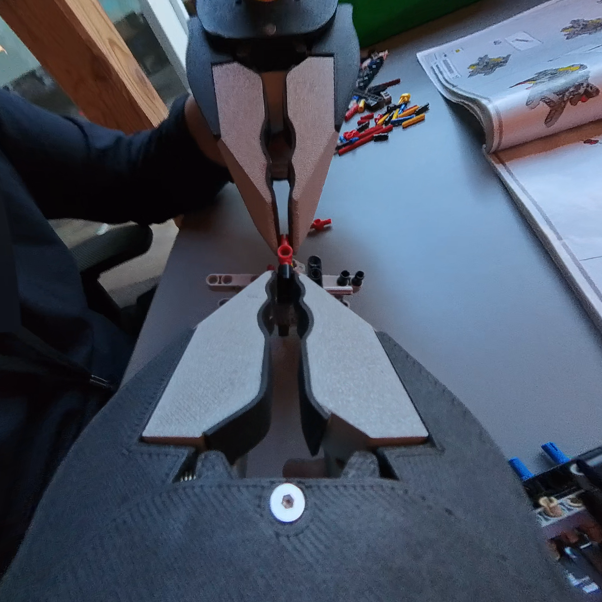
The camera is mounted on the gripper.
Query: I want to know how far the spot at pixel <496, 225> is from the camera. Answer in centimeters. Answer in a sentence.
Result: The spot at pixel <496, 225> appears at a camera distance of 21.3 centimetres.
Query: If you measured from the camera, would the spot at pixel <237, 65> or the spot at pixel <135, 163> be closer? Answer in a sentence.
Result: For the spot at pixel <237, 65> versus the spot at pixel <135, 163>, closer to the camera is the spot at pixel <237, 65>.
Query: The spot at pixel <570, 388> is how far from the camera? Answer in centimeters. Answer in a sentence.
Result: The spot at pixel <570, 388> has a depth from the camera of 14.7 centimetres.
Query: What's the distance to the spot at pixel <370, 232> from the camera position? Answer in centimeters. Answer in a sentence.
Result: The range from the camera to the spot at pixel <370, 232> is 25.0 centimetres.
